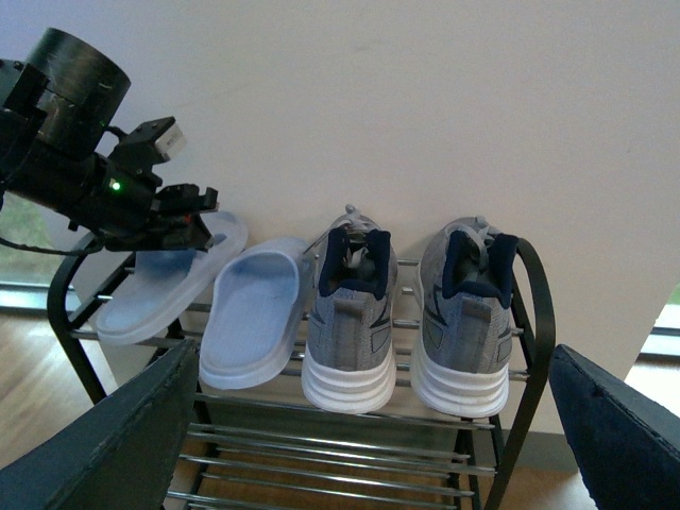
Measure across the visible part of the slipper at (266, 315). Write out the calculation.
Real size: about 10.2 cm
Opposite edges: (212, 303), (298, 322)
Size in the image = sqrt((298 - 212)^2 + (322 - 303)^2) = 88 px
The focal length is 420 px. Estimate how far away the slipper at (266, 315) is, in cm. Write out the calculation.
Depth = focal length * real size / size in the image = 420 * 10.2 / 88 = 48.7 cm
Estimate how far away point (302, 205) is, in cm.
55.0
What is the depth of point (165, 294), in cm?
44.8
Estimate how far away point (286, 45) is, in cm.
47.1
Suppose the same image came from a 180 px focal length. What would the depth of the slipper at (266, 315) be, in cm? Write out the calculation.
Depth = focal length * real size / size in the image = 180 * 10.2 / 88 = 20.9 cm
